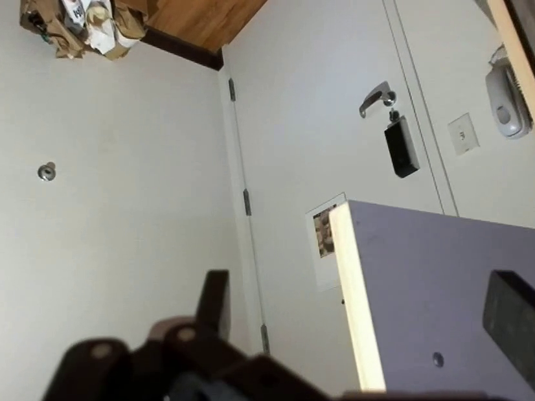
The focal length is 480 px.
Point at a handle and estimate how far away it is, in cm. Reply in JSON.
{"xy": [383, 94], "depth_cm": 171.1}
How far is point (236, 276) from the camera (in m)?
2.256
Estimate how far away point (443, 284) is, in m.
0.279
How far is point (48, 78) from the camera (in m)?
2.071
